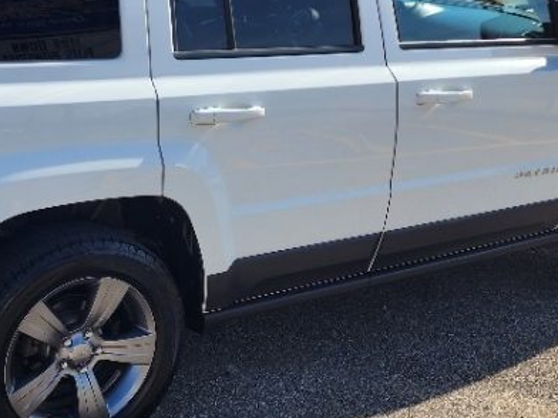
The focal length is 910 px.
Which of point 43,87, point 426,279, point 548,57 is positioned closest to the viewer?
point 43,87

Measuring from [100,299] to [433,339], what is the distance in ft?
5.94

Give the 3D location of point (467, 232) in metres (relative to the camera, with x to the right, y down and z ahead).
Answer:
(0.79, 0.10, 4.04)

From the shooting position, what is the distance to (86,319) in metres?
2.98

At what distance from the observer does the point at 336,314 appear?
14.4ft

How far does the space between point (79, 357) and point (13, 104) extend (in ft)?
2.95

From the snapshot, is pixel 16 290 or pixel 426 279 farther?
pixel 426 279

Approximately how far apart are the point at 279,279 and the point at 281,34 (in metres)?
0.92

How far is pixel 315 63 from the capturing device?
334 centimetres

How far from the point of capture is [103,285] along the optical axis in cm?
296

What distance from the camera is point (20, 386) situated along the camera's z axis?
2.90m

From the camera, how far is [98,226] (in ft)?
9.70

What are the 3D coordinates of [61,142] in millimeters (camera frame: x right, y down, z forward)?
(-661, -202, 2715)

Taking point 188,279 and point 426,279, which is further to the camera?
point 426,279

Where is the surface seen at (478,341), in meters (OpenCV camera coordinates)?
(0.88, 0.59, 4.25)

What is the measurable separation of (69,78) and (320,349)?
1.84 meters

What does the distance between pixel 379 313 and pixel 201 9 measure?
76.1 inches

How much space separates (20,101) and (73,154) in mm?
235

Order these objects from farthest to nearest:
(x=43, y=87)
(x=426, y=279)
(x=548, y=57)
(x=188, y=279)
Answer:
1. (x=426, y=279)
2. (x=548, y=57)
3. (x=188, y=279)
4. (x=43, y=87)

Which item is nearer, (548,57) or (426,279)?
(548,57)

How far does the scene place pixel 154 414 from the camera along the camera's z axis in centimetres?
343

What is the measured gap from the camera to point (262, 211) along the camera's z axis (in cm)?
329

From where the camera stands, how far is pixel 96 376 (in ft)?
10.3
